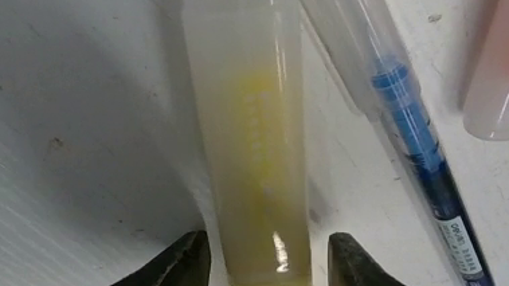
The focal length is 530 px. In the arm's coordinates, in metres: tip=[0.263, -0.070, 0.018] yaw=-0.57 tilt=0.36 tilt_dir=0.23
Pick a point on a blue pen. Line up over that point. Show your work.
Blue pen: at (417, 151)
Going straight down, the gripper lands at: (266, 241)
Error right in the image ≈ 0.040 m
Error up in the image ≈ 0.027 m
Image right, in the arm's axes = (cos(yaw), sin(yaw)) = (cos(-0.57), sin(-0.57)) = (0.842, -0.540)
Image up, in the arm's axes = (-sin(yaw), cos(yaw)) = (0.540, 0.842)
Move = error right * image right + error up * image up = 0.040 * (0.842, -0.540) + 0.027 * (0.540, 0.842) = (0.048, 0.001) m
Target = tip + move = (0.263, -0.070) + (0.048, 0.001) = (0.311, -0.069) m
Distance to move = sqrt(0.048^2 + 0.001^2) = 0.048 m
Lined up to begin with (within 0.02 m)? 0.048 >= 0.02, so no
